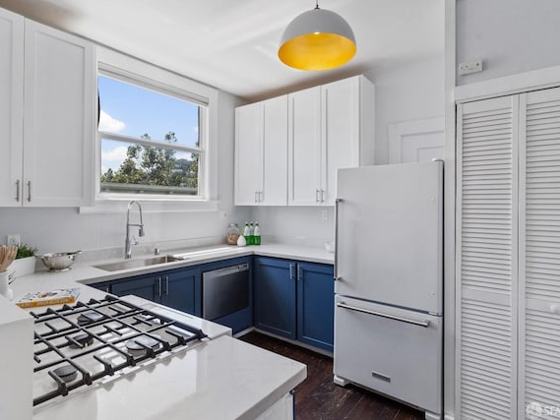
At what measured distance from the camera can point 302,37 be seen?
1810 millimetres

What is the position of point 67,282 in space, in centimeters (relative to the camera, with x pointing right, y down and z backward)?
(-125, 43, -184)

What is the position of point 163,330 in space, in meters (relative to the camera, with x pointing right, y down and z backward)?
(-0.40, 0.41, -1.07)

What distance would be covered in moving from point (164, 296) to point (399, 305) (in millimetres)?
1699

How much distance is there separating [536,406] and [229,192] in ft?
10.3

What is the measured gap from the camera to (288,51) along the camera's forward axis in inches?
70.5

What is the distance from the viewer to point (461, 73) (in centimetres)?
189

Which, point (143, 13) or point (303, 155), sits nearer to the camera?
point (143, 13)

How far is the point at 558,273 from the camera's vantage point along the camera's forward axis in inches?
63.6

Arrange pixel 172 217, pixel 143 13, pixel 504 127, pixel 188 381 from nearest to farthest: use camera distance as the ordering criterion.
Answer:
1. pixel 188 381
2. pixel 504 127
3. pixel 143 13
4. pixel 172 217

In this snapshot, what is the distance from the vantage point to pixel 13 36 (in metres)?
1.87

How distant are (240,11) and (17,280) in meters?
2.24

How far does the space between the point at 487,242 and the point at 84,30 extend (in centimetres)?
314

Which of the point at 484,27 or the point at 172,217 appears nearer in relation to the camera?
the point at 484,27

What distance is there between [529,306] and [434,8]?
1.93 m

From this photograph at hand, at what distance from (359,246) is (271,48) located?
179 centimetres

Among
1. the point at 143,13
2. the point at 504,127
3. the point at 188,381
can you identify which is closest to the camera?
the point at 188,381

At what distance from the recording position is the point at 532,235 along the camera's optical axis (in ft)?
5.51

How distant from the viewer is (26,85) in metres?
1.92

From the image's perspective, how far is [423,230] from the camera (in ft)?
6.55

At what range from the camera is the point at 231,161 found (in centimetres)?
380

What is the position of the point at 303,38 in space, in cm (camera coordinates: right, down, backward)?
(13, -98, -182)

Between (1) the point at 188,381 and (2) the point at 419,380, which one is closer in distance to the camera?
(1) the point at 188,381
